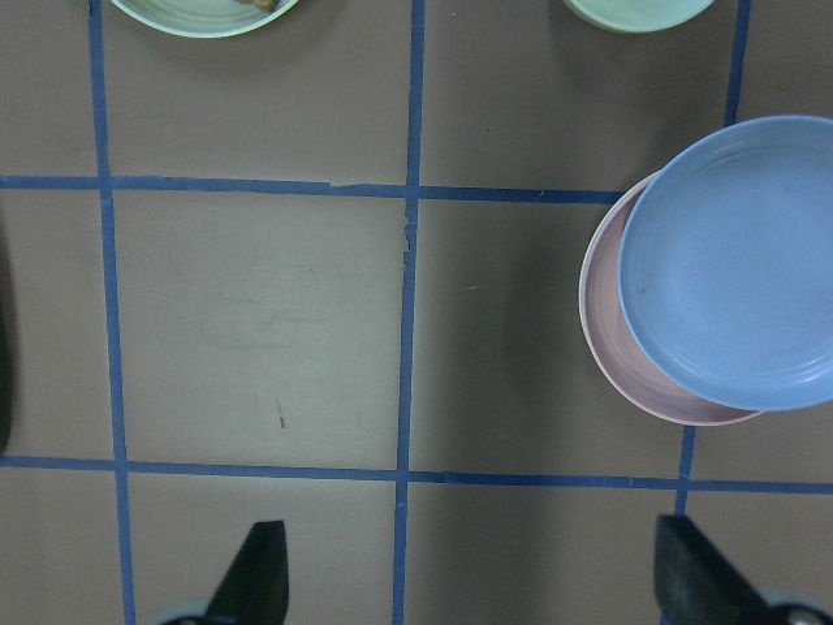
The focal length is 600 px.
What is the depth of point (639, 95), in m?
0.463
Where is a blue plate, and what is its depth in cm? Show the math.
Position in the image: (726, 250)
Opposite edges: (725, 129), (725, 404)
Size in pixels = 404 - 129 = 275 px
True size: about 20.3 cm
Distance from the camera = focal length * true size / size in pixels = 600 * 20.3 / 275 = 44.3 cm
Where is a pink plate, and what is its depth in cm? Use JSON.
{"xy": [622, 363], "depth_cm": 49.1}
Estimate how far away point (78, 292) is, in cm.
49.6
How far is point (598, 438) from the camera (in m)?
0.516
